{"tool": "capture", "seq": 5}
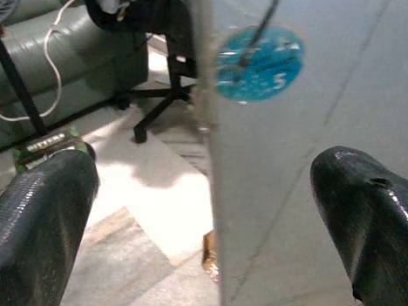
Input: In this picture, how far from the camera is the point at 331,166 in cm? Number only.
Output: 9.4
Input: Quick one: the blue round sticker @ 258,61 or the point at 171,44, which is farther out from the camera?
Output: point at 171,44
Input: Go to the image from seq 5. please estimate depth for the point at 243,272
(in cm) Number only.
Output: 49.2
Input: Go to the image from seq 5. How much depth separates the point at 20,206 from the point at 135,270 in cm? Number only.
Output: 89.0
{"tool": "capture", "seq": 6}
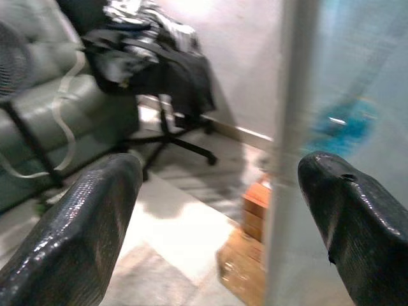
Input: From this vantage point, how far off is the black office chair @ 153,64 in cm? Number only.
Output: 94.8
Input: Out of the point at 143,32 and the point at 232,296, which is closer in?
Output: point at 232,296
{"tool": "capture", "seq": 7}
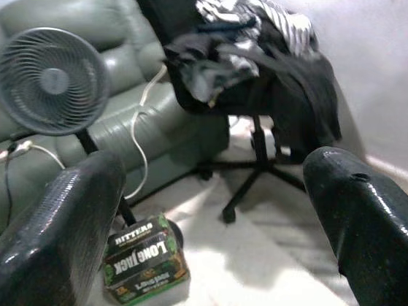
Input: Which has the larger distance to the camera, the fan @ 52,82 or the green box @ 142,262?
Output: green box
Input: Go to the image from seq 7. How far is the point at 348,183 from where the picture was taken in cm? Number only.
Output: 7.6
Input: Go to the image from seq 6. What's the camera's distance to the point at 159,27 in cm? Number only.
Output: 110.8
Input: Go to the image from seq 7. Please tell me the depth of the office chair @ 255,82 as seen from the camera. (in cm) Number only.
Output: 80.4
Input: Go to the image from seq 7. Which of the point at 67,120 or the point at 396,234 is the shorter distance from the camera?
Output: point at 396,234
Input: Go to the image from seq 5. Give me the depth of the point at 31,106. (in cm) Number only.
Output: 112.7
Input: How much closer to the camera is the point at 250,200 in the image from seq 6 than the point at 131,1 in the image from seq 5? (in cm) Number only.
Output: 18.7
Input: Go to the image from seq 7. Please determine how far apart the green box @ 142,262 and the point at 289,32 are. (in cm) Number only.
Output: 84.3
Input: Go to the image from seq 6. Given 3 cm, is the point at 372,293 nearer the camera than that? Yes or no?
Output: No
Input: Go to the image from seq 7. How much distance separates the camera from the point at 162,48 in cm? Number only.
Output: 90.8
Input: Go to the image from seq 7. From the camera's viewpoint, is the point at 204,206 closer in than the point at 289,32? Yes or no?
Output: No
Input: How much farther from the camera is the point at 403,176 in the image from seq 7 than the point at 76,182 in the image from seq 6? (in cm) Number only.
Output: 100.2
